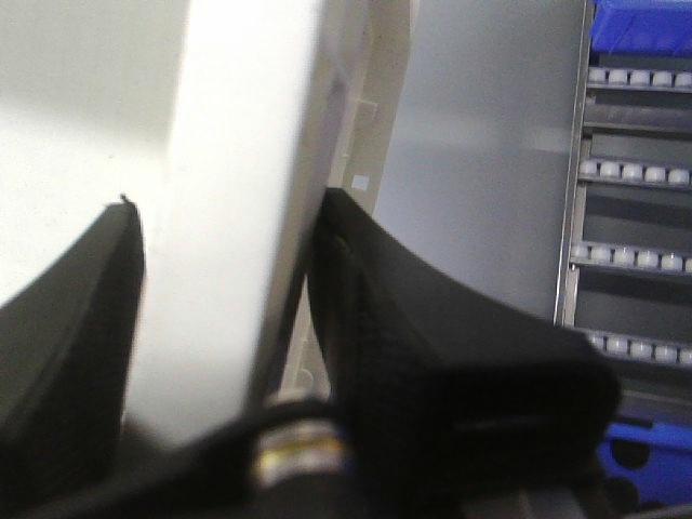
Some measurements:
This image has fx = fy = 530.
bin position in the image: <238, 141>
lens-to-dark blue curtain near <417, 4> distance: Not in view
distance from camera to the surface at <367, 315>: 8 cm
